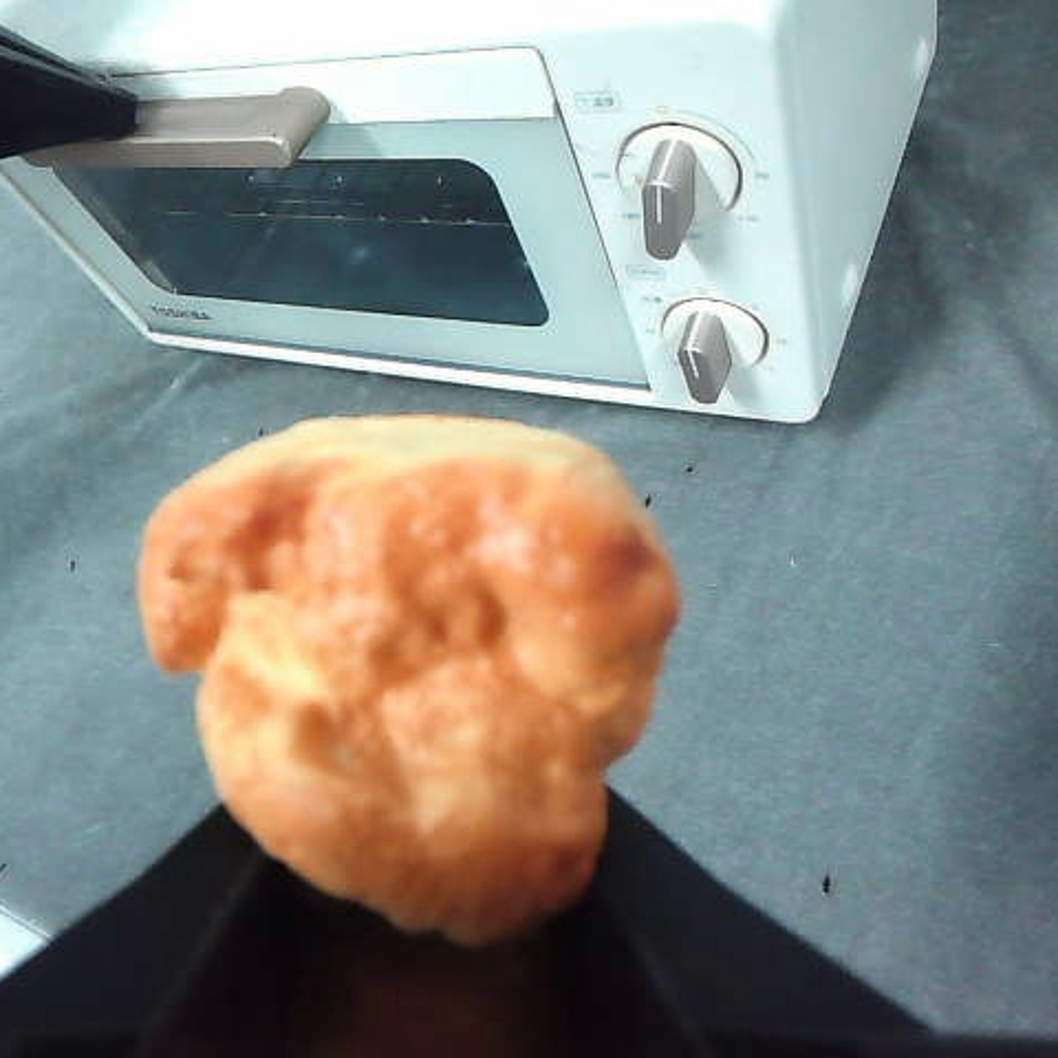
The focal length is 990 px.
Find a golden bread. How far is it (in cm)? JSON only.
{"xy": [411, 664], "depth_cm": 7.9}
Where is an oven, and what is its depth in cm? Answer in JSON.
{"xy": [422, 199], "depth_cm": 36.0}
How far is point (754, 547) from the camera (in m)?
0.388
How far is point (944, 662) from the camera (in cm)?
34.2
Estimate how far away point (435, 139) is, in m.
0.325
